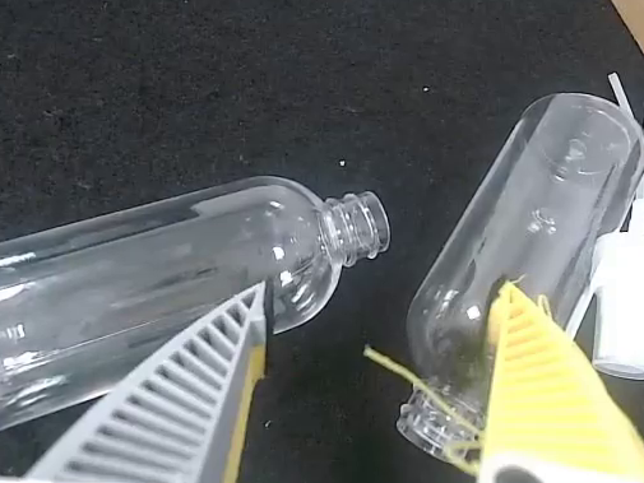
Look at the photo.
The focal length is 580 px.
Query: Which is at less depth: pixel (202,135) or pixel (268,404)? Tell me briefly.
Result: That's pixel (268,404).
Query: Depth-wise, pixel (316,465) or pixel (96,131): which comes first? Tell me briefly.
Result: Pixel (316,465).
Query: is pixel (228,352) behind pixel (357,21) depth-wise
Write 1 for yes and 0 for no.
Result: 0
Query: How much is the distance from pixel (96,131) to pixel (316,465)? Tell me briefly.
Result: It comes to 130 mm.
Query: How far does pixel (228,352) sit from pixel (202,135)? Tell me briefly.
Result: Approximately 114 mm.
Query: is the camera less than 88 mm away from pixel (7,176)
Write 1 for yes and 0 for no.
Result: 0
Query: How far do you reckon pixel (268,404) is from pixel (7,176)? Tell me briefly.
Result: Roughly 111 mm.
